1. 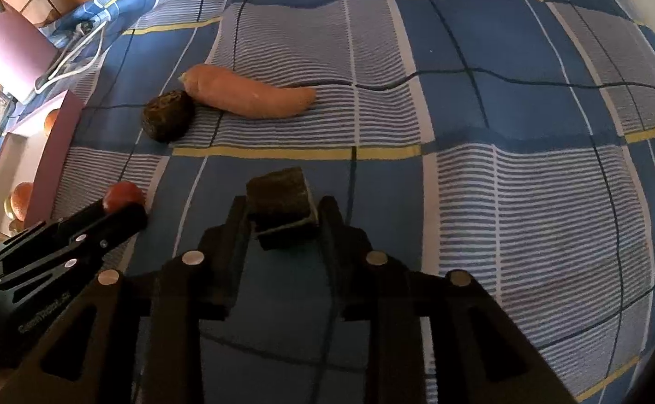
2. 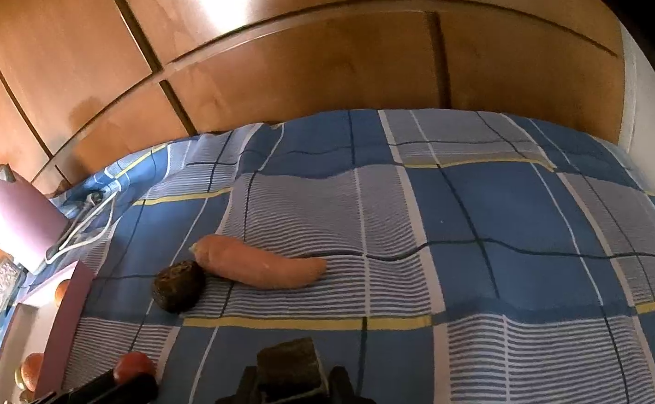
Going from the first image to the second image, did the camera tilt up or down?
up
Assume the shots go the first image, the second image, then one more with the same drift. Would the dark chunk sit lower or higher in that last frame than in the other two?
lower
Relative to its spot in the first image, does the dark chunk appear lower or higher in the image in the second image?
lower
